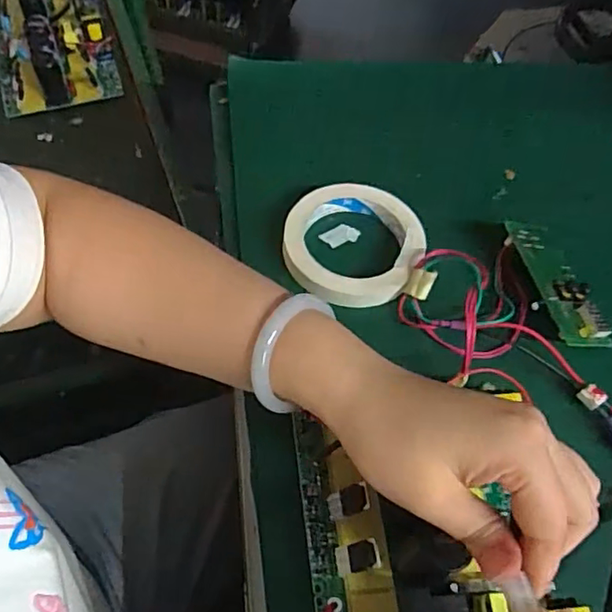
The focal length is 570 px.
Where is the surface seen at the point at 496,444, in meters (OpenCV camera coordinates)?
(0.074, 0.057, 0.228)

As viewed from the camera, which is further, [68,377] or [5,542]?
[68,377]

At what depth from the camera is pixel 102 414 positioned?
0.67 meters

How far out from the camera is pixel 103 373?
0.65m

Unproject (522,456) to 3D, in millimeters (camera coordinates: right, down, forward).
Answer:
(84, 61, 226)

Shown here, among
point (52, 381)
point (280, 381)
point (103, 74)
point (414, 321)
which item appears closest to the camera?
point (280, 381)

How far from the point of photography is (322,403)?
0.26 meters

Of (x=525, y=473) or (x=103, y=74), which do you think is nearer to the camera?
(x=525, y=473)

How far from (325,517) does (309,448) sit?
42 mm

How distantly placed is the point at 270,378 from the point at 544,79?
427 millimetres

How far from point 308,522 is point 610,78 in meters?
0.49

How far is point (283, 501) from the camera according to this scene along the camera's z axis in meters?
0.35

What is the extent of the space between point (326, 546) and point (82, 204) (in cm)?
23.9

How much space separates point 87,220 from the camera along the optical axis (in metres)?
0.31

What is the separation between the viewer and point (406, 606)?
0.30 metres

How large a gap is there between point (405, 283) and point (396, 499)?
20.1cm

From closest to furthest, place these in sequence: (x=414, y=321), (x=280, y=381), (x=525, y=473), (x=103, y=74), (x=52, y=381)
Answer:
1. (x=525, y=473)
2. (x=280, y=381)
3. (x=414, y=321)
4. (x=52, y=381)
5. (x=103, y=74)

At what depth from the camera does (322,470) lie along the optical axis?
13.57 inches

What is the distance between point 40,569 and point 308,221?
0.988 ft

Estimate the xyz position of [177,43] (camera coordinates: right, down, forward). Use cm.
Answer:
(-35.1, -67.8, 160.8)

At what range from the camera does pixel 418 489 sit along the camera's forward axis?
0.24 meters

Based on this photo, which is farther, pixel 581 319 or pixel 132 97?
pixel 132 97

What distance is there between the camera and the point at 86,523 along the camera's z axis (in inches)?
18.46
